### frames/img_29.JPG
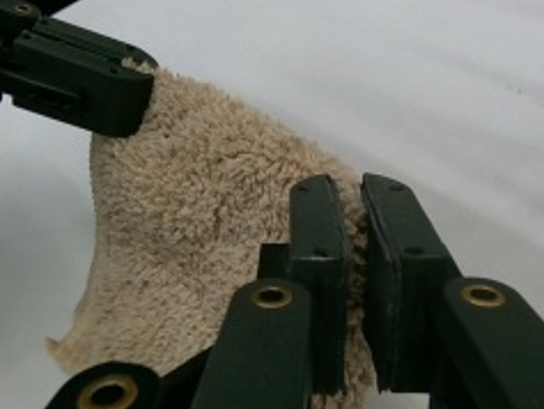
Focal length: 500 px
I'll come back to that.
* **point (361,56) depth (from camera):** 0.29 m
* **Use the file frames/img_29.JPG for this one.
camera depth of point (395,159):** 0.24 m
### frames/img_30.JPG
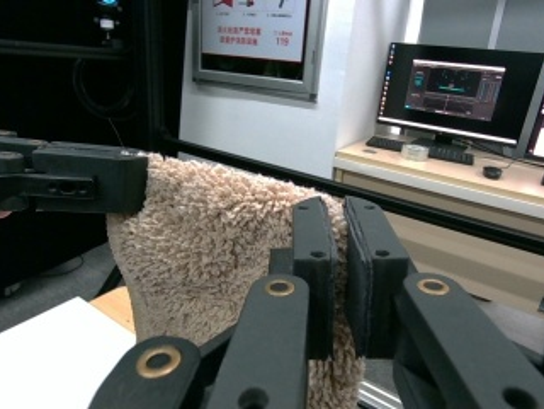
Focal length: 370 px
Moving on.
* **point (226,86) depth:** 1.61 m
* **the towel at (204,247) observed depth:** 0.14 m
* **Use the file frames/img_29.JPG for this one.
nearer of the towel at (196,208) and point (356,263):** Point (356,263)
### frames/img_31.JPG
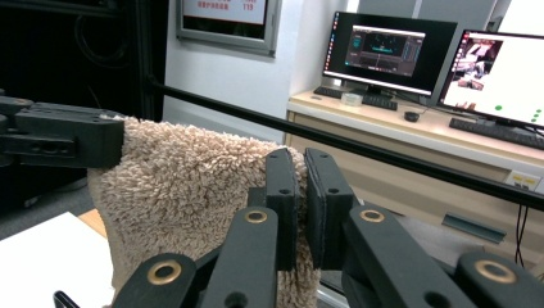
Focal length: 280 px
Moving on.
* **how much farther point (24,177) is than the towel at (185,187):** 1.28 m
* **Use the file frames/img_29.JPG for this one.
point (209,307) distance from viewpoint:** 0.15 m
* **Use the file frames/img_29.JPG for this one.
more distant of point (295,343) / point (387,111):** Point (387,111)
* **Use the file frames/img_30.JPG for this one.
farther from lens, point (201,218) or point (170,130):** Point (170,130)
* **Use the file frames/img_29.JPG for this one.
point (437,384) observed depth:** 0.08 m
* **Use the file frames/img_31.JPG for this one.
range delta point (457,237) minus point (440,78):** 0.31 m
